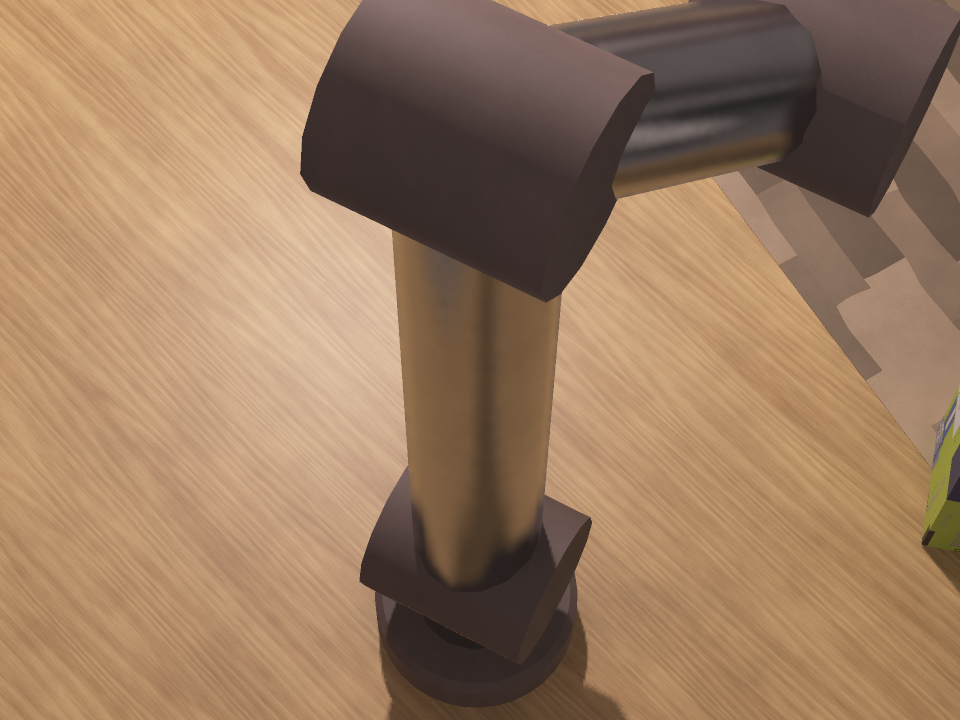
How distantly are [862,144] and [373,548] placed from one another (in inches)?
14.76

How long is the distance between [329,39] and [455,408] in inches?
20.63

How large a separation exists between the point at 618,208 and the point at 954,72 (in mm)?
224

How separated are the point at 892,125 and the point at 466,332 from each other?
164mm

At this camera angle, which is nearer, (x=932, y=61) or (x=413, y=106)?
(x=413, y=106)

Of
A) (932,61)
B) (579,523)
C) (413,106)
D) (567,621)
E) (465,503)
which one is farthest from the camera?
(567,621)

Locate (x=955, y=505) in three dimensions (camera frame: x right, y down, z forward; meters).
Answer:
(0.244, 0.075, 1.096)

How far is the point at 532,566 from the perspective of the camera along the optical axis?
39.59 inches

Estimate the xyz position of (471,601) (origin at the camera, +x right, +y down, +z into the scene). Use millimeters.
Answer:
(-4, 115, 1014)

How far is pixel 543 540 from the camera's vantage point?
1011 mm

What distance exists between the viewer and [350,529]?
1.158 meters

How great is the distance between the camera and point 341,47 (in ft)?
2.158

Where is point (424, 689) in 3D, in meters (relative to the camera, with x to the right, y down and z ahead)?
(-0.029, 0.171, 1.108)

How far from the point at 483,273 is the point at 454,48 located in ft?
0.287

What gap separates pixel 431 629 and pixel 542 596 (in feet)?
0.361

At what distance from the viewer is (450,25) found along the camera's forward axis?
2.162ft

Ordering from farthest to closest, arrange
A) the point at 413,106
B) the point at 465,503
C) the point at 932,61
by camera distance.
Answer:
the point at 465,503 > the point at 932,61 > the point at 413,106

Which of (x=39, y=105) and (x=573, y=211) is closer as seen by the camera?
(x=573, y=211)

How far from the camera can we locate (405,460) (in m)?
1.175

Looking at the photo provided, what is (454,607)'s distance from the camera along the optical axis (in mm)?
1019

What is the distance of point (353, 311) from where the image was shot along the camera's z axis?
3.979ft

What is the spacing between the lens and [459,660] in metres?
1.091

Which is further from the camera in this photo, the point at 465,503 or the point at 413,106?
the point at 465,503
